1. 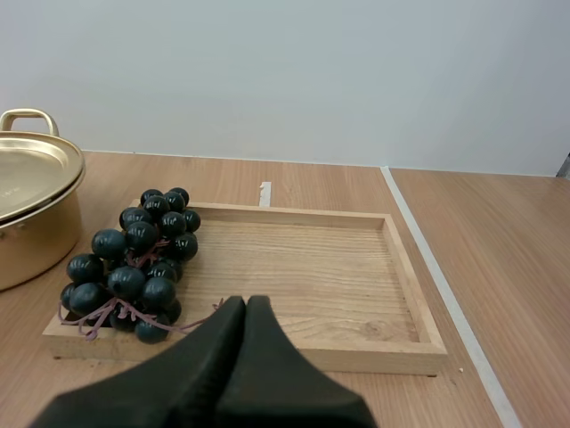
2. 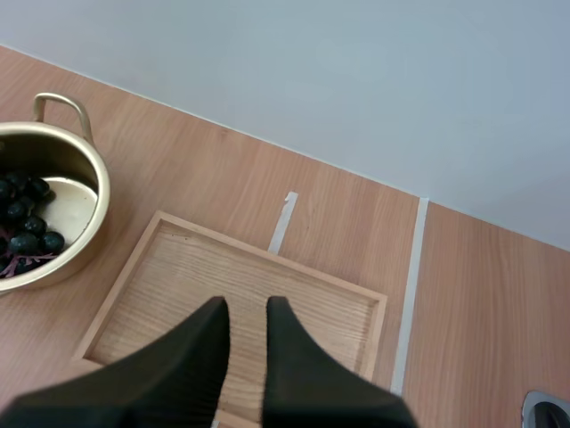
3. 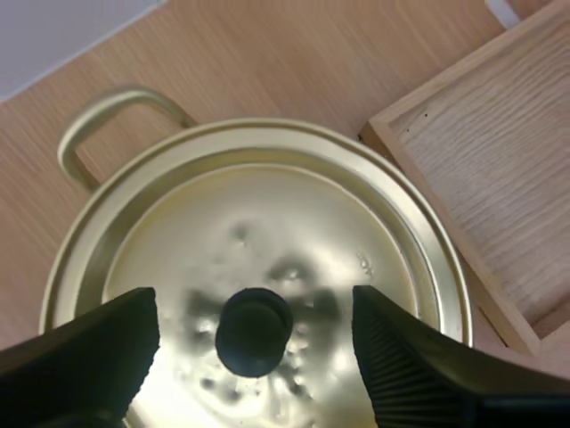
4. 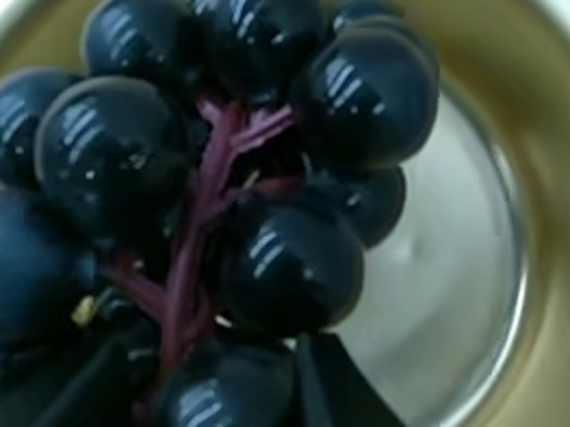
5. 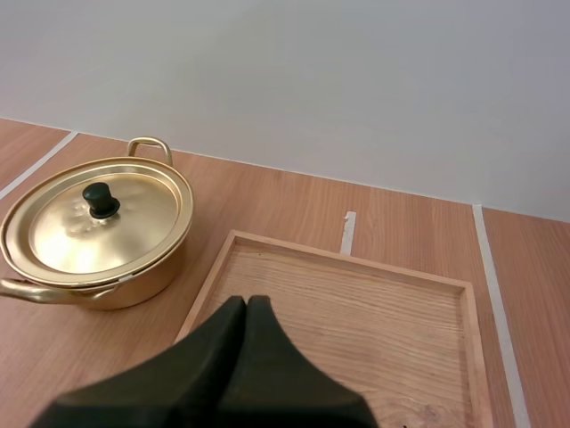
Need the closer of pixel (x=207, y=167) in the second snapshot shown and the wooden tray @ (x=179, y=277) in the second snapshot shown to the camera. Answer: the wooden tray @ (x=179, y=277) in the second snapshot shown
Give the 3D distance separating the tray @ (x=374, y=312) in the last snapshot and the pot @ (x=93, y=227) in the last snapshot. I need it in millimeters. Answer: 278 mm
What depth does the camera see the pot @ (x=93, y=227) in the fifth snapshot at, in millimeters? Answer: 315 mm
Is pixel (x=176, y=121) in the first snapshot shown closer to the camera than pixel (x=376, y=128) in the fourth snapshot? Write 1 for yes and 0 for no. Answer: 0
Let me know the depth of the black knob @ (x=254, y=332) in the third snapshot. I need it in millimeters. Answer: 112 mm
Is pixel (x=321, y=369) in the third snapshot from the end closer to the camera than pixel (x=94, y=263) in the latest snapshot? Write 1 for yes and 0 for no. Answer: 1
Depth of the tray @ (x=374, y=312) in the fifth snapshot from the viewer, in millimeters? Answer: 340 mm
